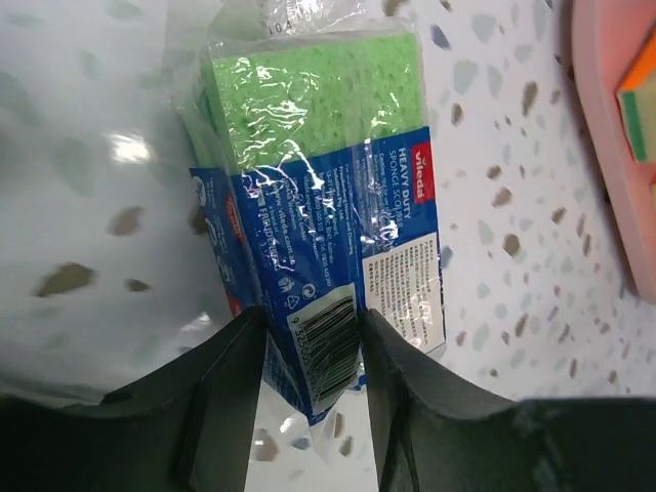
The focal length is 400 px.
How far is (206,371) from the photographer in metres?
0.087

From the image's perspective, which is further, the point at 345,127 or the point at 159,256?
the point at 159,256

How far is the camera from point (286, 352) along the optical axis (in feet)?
0.435

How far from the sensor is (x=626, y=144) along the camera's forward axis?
0.973 feet

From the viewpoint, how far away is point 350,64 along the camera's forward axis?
0.401 feet

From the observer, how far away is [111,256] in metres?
0.150

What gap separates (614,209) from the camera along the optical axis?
337 millimetres

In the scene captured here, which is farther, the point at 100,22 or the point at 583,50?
the point at 583,50

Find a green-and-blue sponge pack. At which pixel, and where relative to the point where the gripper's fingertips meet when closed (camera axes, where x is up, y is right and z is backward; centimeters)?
(318, 124), offset (6.2, 0.3, 2.8)

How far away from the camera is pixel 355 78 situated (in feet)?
0.408

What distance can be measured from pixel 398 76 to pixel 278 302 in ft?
0.276

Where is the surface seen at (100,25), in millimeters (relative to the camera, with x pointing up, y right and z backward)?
(77, -80, -136)

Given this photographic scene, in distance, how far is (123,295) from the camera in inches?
6.08

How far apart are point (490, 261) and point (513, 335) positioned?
7.3 centimetres

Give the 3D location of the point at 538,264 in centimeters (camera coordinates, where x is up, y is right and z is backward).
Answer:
(-1.2, 16.0, -31.1)

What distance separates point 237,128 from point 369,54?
0.050m

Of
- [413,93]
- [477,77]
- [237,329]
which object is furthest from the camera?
[477,77]
